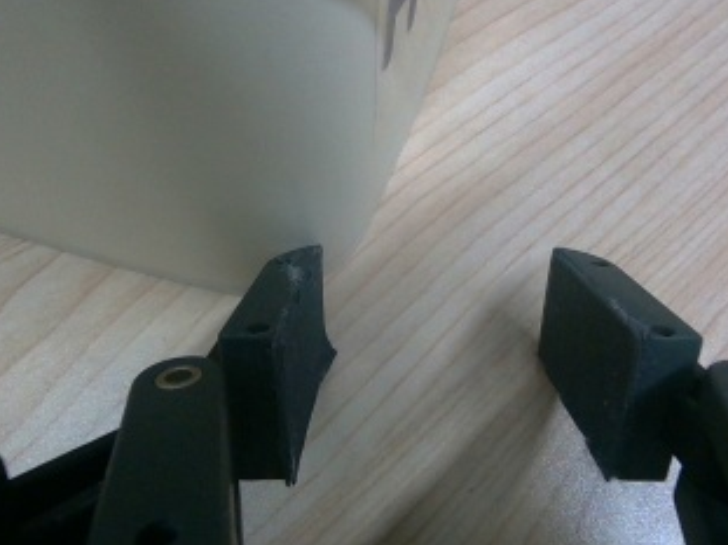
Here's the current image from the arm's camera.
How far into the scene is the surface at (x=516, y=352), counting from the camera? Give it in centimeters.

approximately 10.7 cm

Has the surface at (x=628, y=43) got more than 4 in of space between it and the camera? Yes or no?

yes

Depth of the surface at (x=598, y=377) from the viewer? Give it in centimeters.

approximately 7.5 cm

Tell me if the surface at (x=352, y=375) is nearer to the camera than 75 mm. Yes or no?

no

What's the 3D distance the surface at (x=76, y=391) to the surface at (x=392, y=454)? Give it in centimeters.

approximately 6.7 cm

